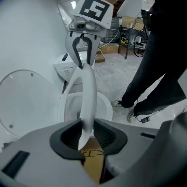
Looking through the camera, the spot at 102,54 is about 1.401 m away.
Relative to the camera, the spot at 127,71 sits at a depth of 1.131 m.
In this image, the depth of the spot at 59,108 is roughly 0.400 m.
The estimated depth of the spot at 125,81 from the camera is 0.992 m.
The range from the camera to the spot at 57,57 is 0.870 m.
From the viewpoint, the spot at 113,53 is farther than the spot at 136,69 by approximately 0.481 m.
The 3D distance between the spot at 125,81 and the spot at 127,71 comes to 0.349 m.
